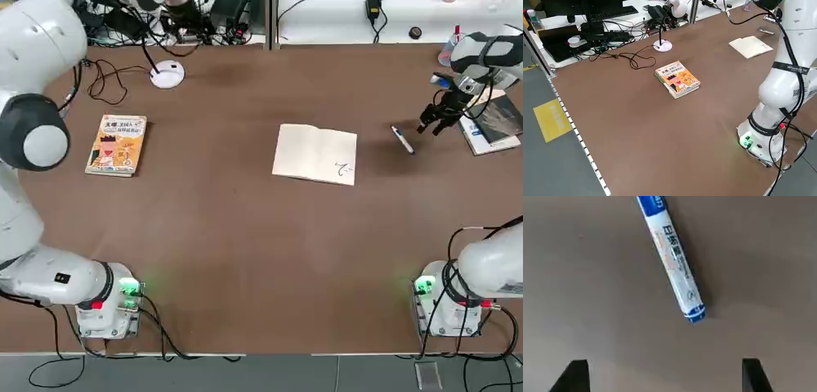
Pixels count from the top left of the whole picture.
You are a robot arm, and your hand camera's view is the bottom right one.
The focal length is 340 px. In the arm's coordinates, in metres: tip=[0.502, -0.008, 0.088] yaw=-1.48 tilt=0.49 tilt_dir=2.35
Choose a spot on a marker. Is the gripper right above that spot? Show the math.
Marker: pixel (662, 233)
Going straight down, the gripper lands at: (722, 281)
Gap right in the picture ≈ -0.035 m
Gap up in the picture ≈ 0.035 m
Picture right, in the arm's axes = (cos(yaw), sin(yaw)) = (cos(-1.48), sin(-1.48)) = (0.091, -0.996)
Picture up, in the arm's axes = (-sin(yaw), cos(yaw)) = (0.996, 0.091)
Move = gap right × picture right + gap up × picture up = -0.035 × (0.091, -0.996) + 0.035 × (0.996, 0.091) = (0.032, 0.038) m
Goal = tip + move = (0.502, -0.008) + (0.032, 0.038) = (0.534, 0.030) m
Length of the move = √(0.032² + 0.038²) = 0.050 m
Lined up (within 0.02 m)? 0.050 ≥ 0.02, so no
